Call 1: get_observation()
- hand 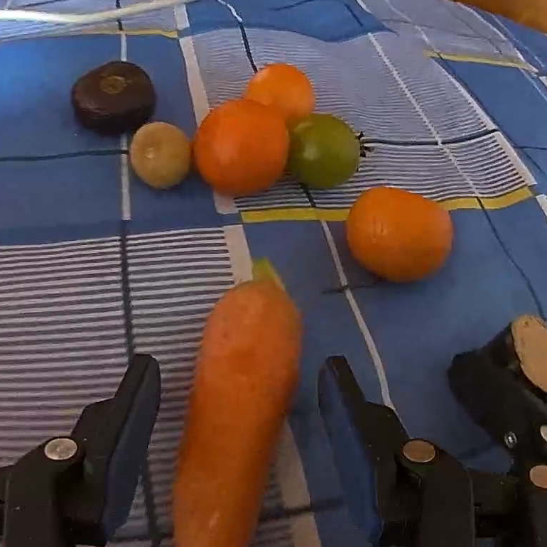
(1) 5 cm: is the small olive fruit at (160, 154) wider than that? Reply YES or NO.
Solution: NO.
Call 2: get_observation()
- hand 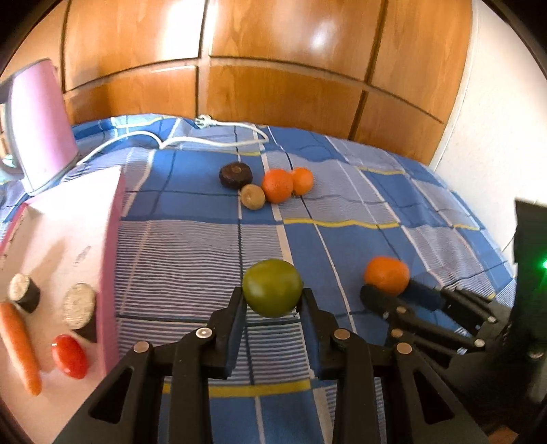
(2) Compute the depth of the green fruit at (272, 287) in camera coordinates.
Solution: 10.1 cm.
